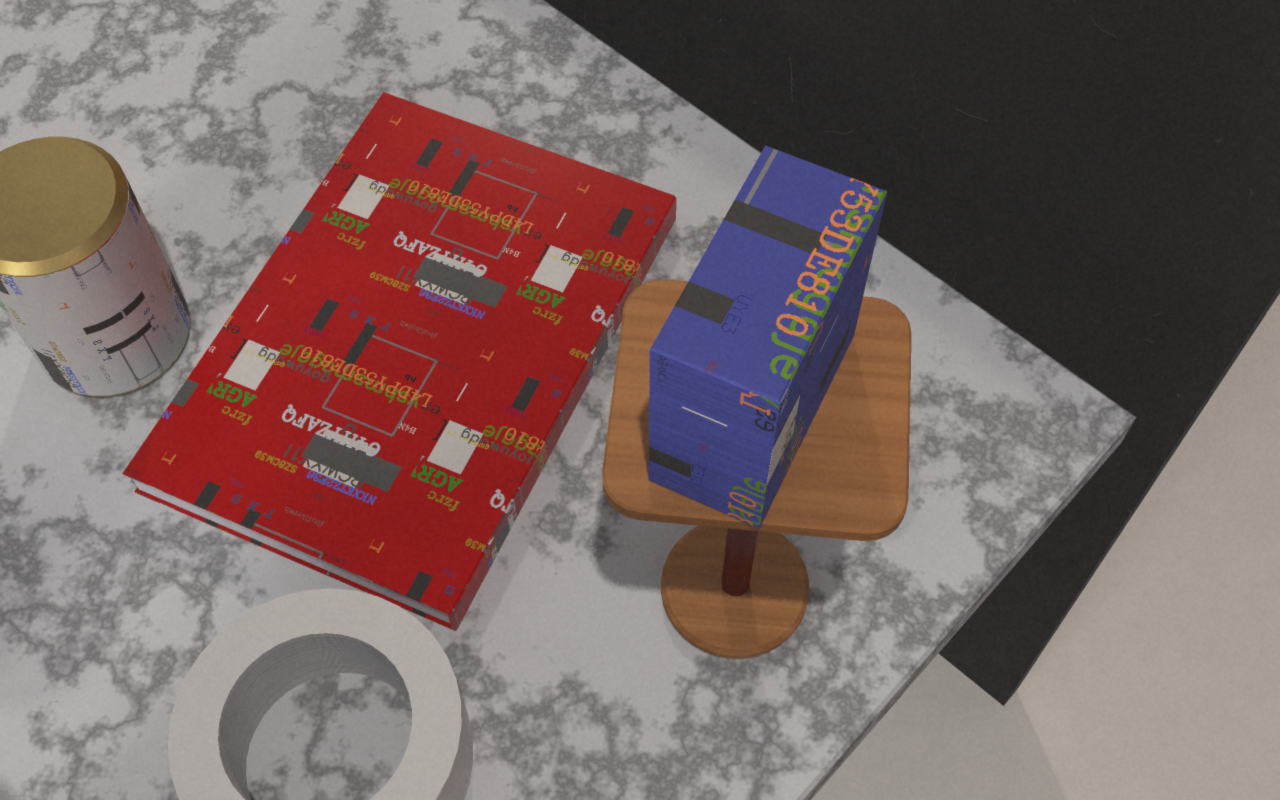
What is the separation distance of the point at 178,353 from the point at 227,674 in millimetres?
190

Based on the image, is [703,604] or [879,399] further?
[703,604]

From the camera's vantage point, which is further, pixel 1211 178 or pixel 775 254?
pixel 1211 178

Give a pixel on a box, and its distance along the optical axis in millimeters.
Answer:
(760,334), 437 millimeters

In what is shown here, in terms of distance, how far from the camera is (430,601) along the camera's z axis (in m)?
0.653

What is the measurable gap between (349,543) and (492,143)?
229 millimetres

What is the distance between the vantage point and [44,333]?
0.673 meters

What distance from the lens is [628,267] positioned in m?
0.738

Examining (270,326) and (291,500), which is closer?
(291,500)

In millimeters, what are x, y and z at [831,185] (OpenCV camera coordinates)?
(59, -66, 464)

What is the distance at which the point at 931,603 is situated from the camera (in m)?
0.673

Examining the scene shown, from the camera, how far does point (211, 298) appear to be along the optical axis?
0.753 meters

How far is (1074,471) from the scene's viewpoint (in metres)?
0.705

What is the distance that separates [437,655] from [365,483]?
0.342 ft

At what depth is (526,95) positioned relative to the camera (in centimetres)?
81.7

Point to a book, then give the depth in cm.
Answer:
(408, 357), 71.3 cm

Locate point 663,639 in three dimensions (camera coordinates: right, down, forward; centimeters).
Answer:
(1.0, 10.5, 66.5)

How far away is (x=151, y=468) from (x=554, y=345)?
19.1cm

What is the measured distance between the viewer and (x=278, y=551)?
68.4 cm
